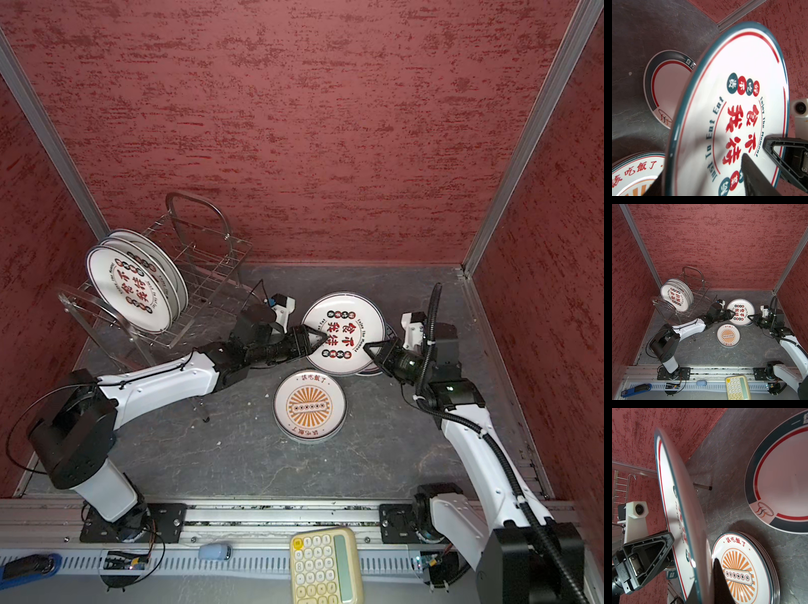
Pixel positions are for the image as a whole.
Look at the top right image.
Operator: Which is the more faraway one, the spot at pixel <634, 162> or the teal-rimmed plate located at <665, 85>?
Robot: the teal-rimmed plate located at <665, 85>
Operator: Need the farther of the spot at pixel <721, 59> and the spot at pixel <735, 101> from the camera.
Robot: the spot at pixel <735, 101>
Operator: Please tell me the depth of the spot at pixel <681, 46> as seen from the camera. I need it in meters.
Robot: approximately 0.346 m
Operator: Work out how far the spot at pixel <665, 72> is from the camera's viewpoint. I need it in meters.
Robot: approximately 0.272 m
